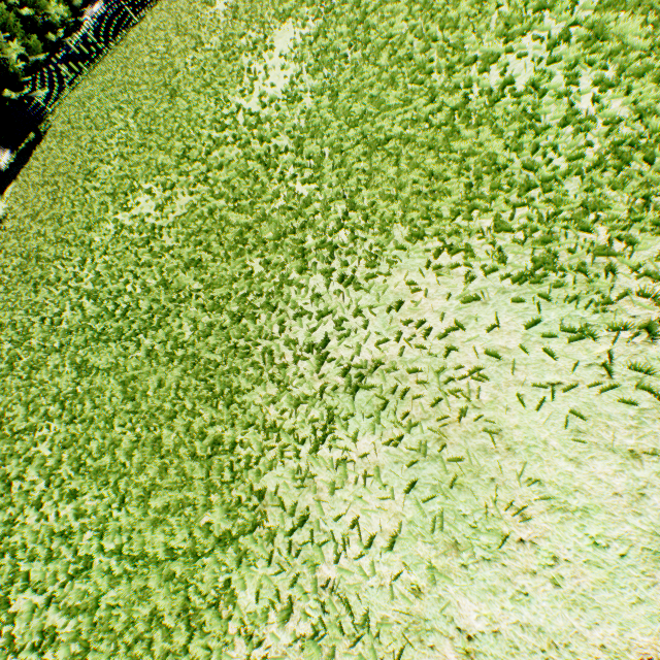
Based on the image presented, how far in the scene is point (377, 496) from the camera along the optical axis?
2180mm

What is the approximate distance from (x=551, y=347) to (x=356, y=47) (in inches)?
202

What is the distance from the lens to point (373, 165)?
352cm

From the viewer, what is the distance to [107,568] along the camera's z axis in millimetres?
2918

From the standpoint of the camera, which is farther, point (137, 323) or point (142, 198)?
point (142, 198)

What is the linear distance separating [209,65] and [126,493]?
9.34m

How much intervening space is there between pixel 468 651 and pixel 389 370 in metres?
1.56

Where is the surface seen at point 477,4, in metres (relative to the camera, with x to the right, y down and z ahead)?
(1.73, -3.79, 3.85)

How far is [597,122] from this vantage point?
8.16 feet

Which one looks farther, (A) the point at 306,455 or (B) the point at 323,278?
(B) the point at 323,278

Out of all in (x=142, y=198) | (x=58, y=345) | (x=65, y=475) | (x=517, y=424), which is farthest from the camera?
(x=142, y=198)

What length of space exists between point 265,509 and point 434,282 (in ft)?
7.21

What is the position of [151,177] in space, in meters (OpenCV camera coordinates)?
(-3.57, -3.03, 6.58)

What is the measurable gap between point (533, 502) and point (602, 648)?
589 millimetres

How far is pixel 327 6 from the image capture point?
5973mm

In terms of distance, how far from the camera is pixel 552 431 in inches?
74.2

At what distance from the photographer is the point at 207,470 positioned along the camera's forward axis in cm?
288

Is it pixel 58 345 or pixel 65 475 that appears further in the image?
pixel 58 345

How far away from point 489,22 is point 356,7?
9.57 ft

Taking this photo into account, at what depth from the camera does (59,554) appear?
11.0ft

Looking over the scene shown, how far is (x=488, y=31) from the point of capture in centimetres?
361

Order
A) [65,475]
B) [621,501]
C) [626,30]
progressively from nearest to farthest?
[621,501]
[626,30]
[65,475]

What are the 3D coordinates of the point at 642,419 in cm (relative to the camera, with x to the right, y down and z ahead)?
(164, 47, 173)
